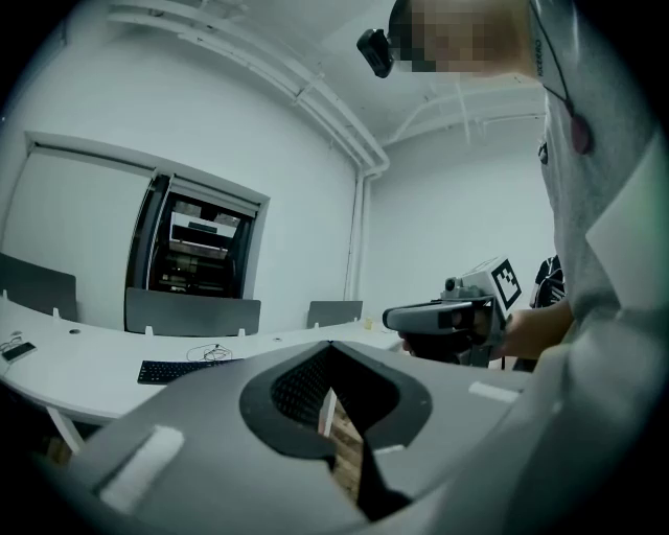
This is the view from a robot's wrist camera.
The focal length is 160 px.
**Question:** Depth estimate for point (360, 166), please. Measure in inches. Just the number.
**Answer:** 75.4

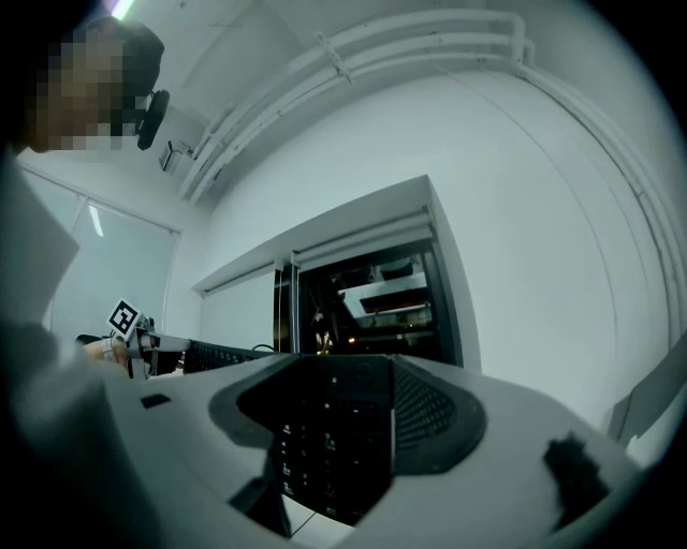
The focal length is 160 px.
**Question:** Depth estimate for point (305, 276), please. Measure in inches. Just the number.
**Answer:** 36.2

